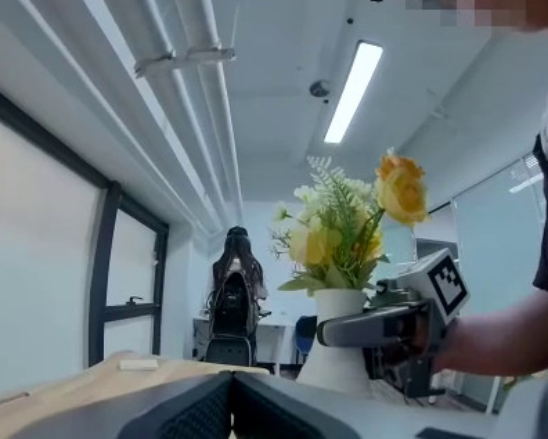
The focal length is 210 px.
(1) Where in the image do you see any tabletop, and how far from the camera (in millimetres)?
Solution: (60, 398), 248 millimetres
(2) Tell me the distance from the camera to the flowers @ (346, 225). Report lengths in millimetres.
Solution: 211 millimetres.
(3) From this vantage point, how far off is the white vase? Report lengths in millimetres.
Solution: 170 millimetres.
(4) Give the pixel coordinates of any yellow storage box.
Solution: Not visible.
